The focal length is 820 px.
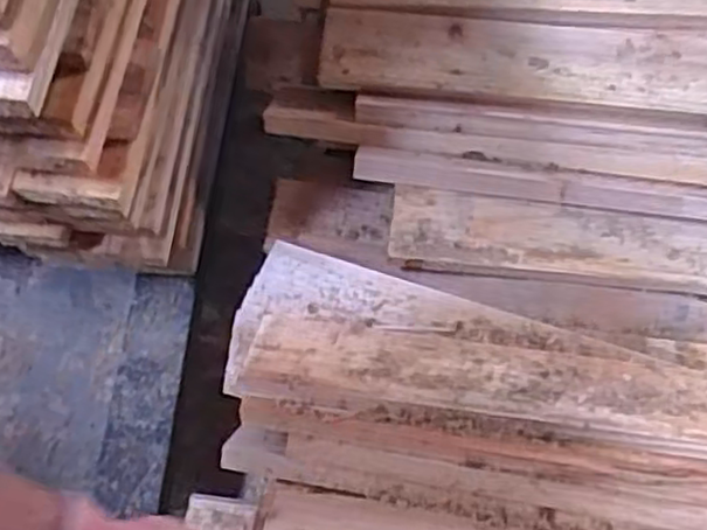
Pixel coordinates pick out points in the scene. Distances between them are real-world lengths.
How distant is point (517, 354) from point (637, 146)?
216 millimetres

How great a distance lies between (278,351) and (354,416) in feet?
0.262

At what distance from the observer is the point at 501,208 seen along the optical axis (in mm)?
702

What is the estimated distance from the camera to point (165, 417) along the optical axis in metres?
0.784

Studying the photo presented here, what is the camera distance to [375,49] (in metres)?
0.725

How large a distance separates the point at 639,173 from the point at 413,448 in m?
0.309

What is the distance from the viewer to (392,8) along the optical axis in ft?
2.408

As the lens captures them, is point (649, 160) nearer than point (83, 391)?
Yes

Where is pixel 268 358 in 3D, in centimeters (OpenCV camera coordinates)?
(-6.3, 7.2, 63.4)

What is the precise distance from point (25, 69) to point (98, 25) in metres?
0.082

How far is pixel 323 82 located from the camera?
2.429ft

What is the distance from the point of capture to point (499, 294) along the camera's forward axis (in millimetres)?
706

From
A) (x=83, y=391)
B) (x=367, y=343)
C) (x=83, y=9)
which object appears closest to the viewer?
(x=83, y=9)

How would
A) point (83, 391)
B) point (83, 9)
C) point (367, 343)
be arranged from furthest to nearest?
point (83, 391) → point (367, 343) → point (83, 9)

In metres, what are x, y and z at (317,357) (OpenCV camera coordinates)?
(-0.026, 0.071, 0.636)

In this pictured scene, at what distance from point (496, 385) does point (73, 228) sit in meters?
0.359

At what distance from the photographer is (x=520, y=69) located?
71.7 centimetres

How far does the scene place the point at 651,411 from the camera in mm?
591

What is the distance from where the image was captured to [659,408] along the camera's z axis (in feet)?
1.950

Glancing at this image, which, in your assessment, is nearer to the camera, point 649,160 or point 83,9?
point 83,9

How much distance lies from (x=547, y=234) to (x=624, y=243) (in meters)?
0.066

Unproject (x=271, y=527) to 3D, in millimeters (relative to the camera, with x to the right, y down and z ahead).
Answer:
(-54, 178, 565)
